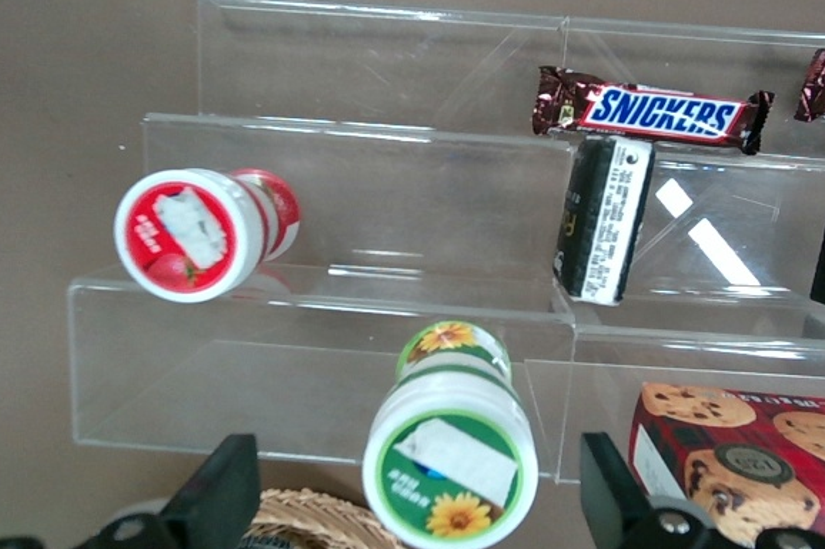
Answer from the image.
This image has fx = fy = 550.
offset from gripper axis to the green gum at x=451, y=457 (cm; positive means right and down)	1, 1
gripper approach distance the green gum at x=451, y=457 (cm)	1
